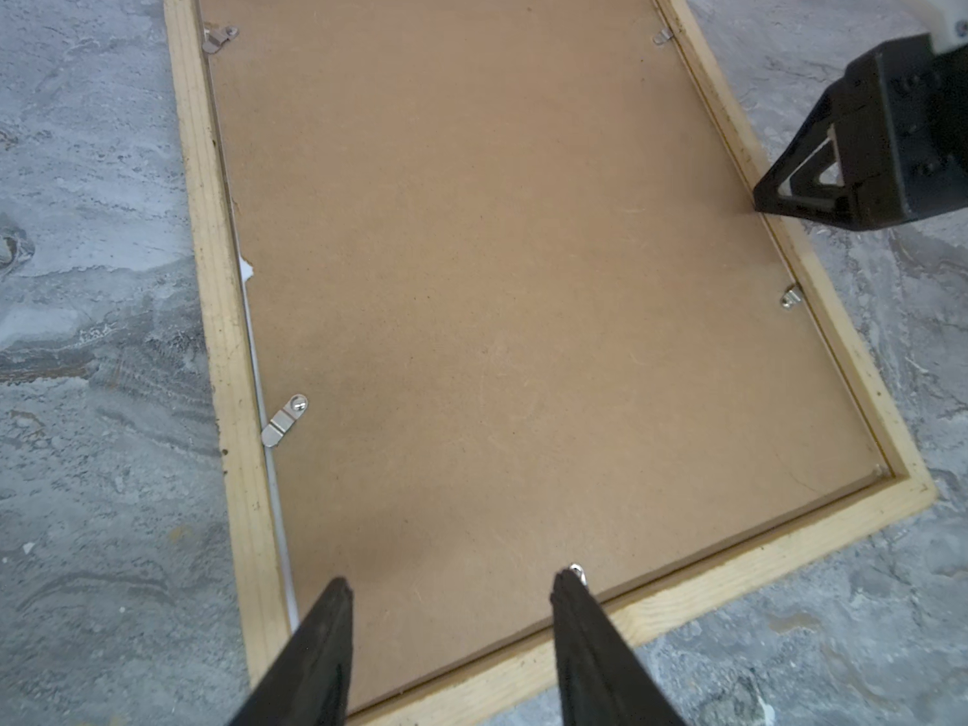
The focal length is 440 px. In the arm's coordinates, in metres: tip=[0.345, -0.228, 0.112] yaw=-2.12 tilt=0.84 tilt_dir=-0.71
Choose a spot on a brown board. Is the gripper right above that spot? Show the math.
Brown board: pixel (483, 251)
Where the gripper would land: (404, 566)
Offset right in the picture: about 0.036 m
Offset up in the picture: about 0.143 m
Picture right, in the arm's axes = (cos(yaw), sin(yaw)) = (cos(-2.12), sin(-2.12)) = (-0.522, -0.853)
Picture up, in the arm's axes = (-sin(yaw), cos(yaw)) = (0.853, -0.522)
Move = offset right * picture right + offset up * picture up = 0.036 * (-0.522, -0.853) + 0.143 * (0.853, -0.522) = (0.103, -0.105) m
New position = tip + move = (0.345, -0.228) + (0.103, -0.105) = (0.448, -0.333) m
Distance to move = sqrt(0.103^2 + (-0.105)^2) = 0.147 m
Lined up (within 0.02 m)? 0.147 >= 0.02, so no
